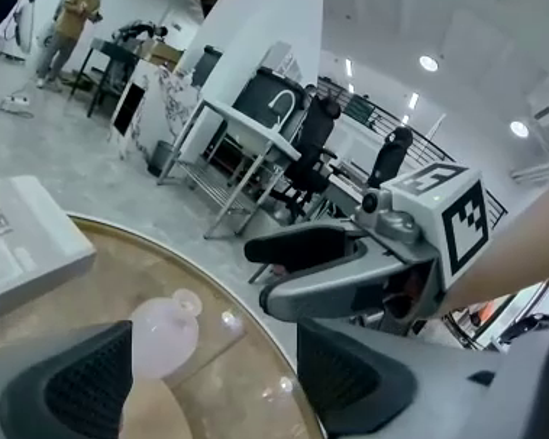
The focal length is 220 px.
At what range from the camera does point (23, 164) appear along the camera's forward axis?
2.199ft

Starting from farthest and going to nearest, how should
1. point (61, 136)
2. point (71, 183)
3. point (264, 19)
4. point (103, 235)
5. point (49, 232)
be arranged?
point (264, 19) > point (61, 136) > point (71, 183) > point (103, 235) > point (49, 232)

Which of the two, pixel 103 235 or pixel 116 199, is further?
pixel 116 199

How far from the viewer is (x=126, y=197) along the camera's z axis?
3.764 feet

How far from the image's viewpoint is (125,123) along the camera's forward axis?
144.9cm

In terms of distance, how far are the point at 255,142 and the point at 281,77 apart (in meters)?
0.902

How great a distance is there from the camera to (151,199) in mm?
1335

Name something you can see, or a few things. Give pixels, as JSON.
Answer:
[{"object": "white container", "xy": [161, 336]}]

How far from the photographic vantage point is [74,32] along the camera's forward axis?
149.9cm

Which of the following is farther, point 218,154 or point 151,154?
point 218,154

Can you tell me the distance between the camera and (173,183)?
5.902 ft

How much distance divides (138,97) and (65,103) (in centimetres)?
138.9

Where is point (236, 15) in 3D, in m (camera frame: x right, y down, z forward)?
(-0.278, -2.263, 1.886)

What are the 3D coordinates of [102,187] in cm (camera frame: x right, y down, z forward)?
(-102.5, -19.7, 104.9)

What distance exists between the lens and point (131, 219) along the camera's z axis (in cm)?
102.6

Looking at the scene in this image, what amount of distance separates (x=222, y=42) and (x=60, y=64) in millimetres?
2298

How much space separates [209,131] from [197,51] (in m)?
1.160

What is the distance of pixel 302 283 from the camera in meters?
0.141
